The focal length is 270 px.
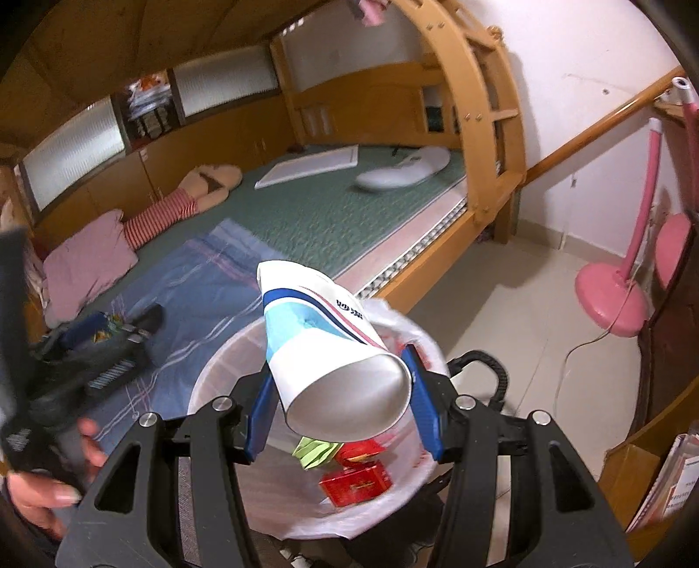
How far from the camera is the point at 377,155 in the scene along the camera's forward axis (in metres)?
1.17

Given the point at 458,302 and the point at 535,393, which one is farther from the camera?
the point at 458,302

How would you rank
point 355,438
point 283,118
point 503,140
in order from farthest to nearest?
point 283,118 → point 503,140 → point 355,438

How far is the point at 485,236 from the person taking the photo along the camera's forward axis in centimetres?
110.4

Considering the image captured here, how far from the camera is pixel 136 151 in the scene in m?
1.06

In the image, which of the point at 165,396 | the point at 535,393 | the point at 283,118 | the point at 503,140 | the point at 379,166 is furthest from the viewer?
the point at 283,118

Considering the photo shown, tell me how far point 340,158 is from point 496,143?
754 millimetres

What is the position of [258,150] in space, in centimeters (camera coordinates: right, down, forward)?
(-59.9, -90.2, 161.2)

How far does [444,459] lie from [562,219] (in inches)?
50.02

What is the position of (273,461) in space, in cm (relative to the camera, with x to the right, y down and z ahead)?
(-10.1, 24.7, 30.5)

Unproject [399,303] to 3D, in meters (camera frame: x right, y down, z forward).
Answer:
(0.107, 0.042, 0.541)

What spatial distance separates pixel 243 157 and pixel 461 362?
68.12 inches

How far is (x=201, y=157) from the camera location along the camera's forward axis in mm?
1366

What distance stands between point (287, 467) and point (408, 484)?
23.7 centimetres

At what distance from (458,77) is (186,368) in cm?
83.0

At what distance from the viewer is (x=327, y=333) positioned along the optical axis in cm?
9.7

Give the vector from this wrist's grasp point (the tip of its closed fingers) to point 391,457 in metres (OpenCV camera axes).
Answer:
(0.061, 0.202, 0.180)

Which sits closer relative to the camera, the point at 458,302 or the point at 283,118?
the point at 458,302

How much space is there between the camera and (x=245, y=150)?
5.092ft

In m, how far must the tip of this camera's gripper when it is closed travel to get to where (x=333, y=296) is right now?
0.03

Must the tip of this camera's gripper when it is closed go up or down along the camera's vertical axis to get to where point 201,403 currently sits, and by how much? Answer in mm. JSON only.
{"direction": "down", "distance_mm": 104}

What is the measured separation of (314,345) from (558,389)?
790mm

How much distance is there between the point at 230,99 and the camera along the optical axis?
53.45 inches

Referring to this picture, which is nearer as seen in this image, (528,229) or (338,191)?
(338,191)

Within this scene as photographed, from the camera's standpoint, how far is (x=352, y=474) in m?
0.31

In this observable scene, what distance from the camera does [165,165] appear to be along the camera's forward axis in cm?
122.9

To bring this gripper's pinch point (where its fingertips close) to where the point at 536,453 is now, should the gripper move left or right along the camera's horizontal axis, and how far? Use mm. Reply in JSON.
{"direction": "right", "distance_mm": 52}
